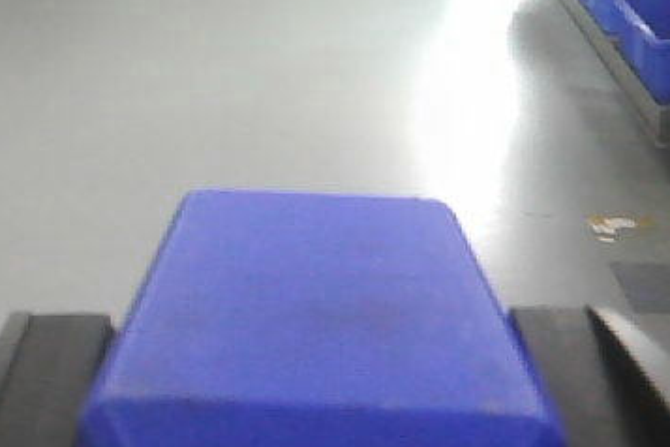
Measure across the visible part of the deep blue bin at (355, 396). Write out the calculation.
True size ~ 3.9 cm
Edge pixels: (89, 396), (543, 396)
Size in pixels = 543 - 89 = 454 px
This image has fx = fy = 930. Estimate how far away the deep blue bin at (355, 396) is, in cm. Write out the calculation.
Distance from the camera = focal length * true size / size in pixels = 930 * 3.9 / 454 = 8.0 cm
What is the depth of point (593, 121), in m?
2.589
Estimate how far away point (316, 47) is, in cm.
302.2
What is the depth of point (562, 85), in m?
2.817
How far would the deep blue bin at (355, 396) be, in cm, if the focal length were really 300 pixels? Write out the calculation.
Distance from the camera = focal length * true size / size in pixels = 300 * 3.9 / 454 = 2.6 cm
